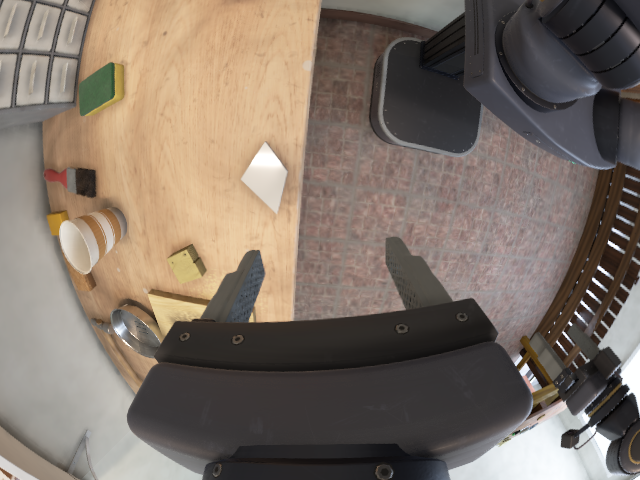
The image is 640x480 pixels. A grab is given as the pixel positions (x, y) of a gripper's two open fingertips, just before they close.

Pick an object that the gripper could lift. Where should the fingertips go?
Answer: [[82, 211], [104, 262]]

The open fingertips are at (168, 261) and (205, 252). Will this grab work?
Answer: Yes

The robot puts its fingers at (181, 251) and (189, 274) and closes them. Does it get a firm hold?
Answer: No

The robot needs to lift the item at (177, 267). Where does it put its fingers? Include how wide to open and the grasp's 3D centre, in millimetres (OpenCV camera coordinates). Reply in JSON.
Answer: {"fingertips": [[176, 242], [194, 282]], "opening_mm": 78, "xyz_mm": [-224, 38, 363]}

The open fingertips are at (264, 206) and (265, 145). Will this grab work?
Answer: No

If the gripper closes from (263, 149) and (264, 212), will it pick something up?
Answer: No

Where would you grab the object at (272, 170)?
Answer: [[251, 199], [291, 157]]

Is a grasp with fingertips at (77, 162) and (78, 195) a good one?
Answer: Yes

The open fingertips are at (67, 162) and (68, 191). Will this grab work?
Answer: Yes

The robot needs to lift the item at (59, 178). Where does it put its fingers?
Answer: [[82, 162], [83, 197]]

